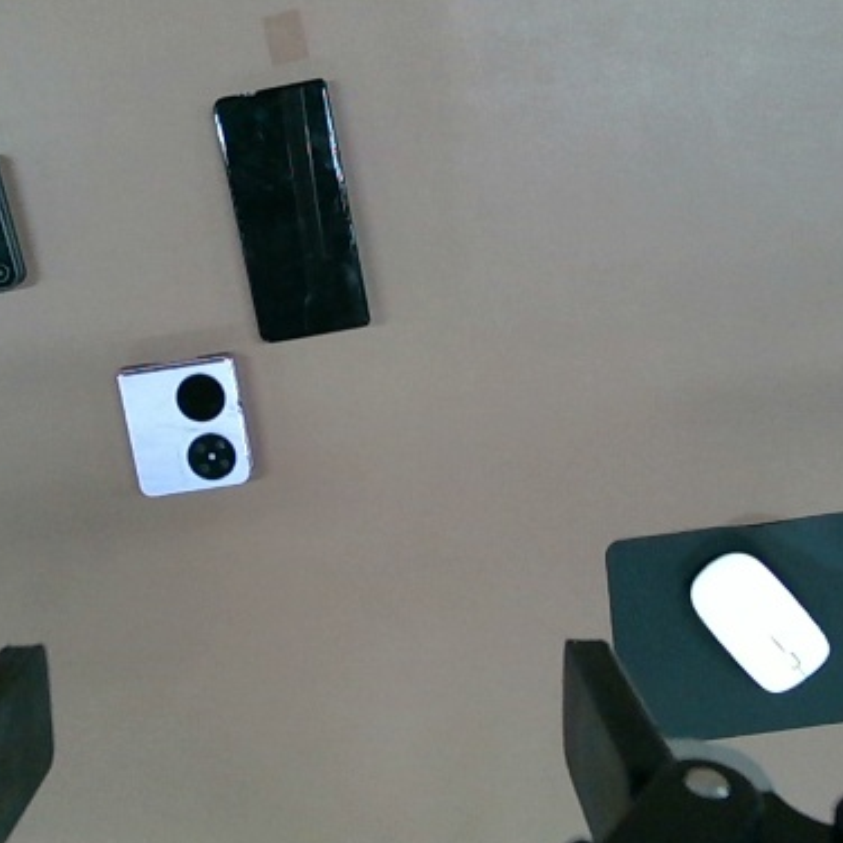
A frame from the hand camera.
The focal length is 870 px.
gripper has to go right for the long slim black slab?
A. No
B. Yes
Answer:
A. No
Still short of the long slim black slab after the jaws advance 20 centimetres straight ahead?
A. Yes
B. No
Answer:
A. Yes
